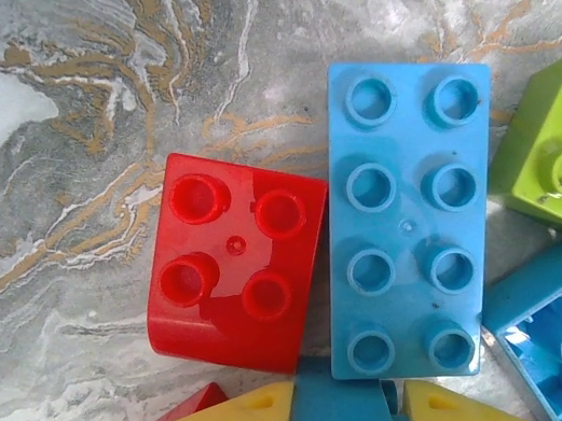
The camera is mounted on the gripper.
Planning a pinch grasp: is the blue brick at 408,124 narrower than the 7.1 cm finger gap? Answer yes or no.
Yes.
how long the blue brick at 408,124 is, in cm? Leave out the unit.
6.2
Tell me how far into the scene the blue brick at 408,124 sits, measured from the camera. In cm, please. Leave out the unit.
8.2
